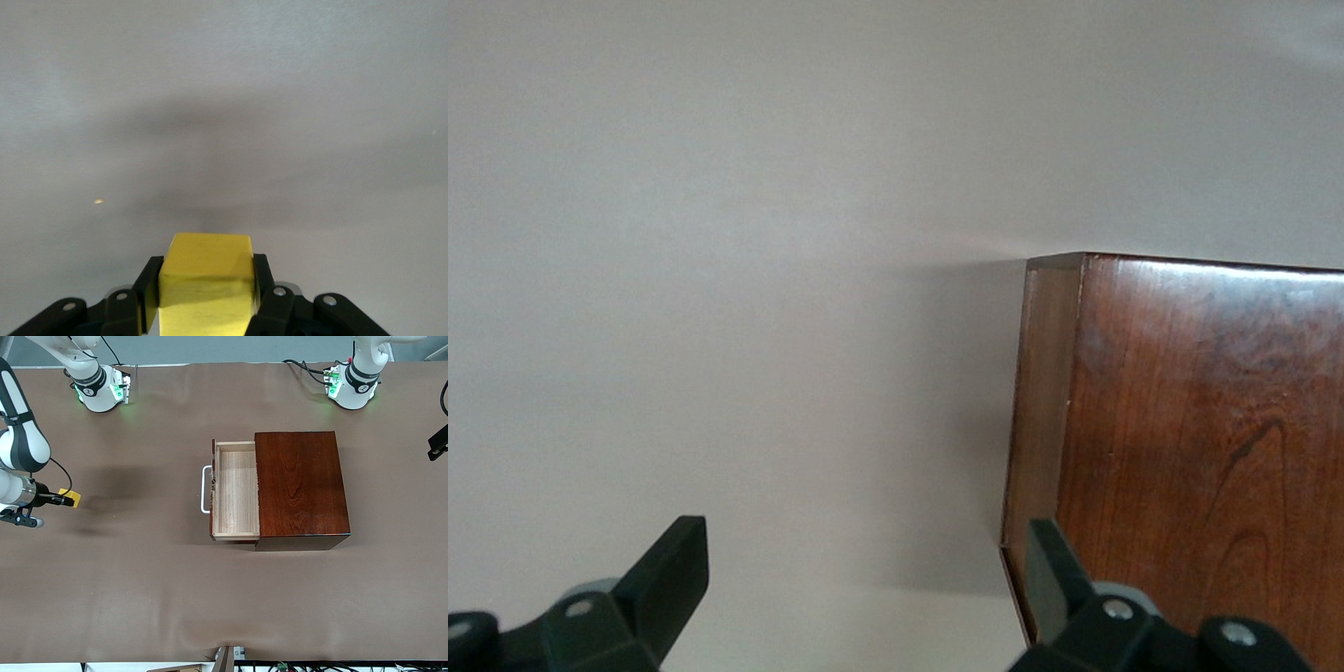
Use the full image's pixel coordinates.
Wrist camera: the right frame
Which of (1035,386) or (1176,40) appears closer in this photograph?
(1035,386)

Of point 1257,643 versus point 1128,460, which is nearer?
point 1257,643

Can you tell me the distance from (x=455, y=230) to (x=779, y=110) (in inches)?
15.84

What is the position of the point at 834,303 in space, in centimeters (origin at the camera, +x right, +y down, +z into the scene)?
(-7.6, -4.5, 62.1)

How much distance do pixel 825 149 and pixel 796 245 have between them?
11.1 centimetres

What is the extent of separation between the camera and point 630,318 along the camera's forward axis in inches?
24.82

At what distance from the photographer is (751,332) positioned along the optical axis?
62.8cm

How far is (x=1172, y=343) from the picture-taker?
0.401 metres

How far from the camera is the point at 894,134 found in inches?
23.46

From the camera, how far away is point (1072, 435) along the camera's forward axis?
41.2cm

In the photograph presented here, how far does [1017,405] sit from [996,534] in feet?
0.542

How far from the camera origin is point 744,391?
25.05 inches

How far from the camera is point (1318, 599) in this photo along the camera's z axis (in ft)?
1.386

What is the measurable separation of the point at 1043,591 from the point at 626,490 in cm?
65.0

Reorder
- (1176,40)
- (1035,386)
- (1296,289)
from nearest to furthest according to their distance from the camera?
1. (1296,289)
2. (1035,386)
3. (1176,40)

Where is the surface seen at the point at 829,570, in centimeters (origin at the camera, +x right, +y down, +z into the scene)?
(-8.6, 27.8, 65.9)

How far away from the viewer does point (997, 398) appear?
2.053ft
